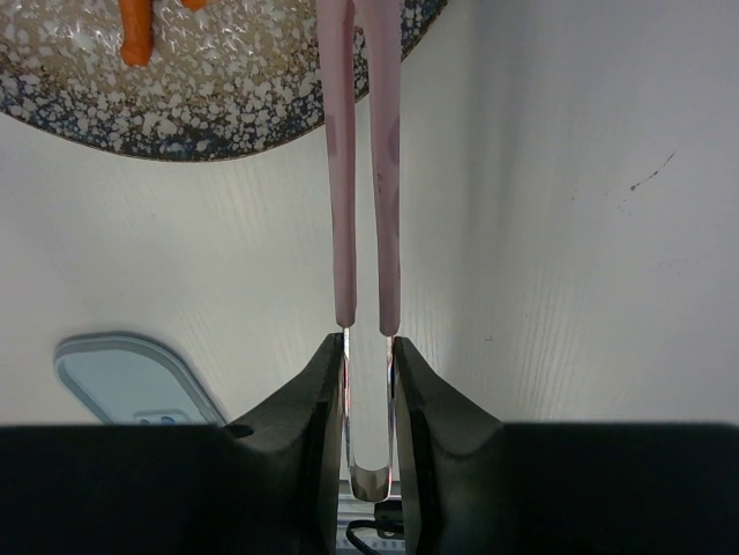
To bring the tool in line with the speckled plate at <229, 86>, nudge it left.
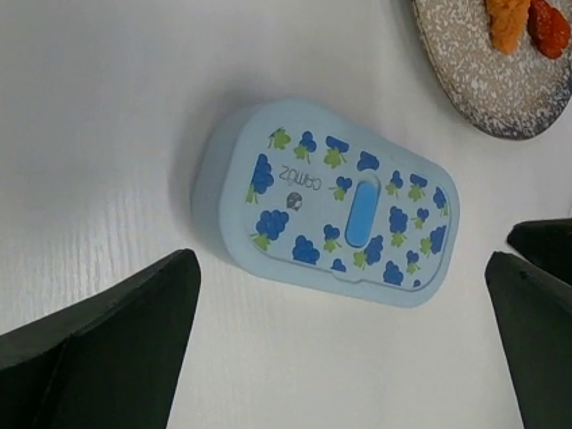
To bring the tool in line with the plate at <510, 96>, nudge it right.
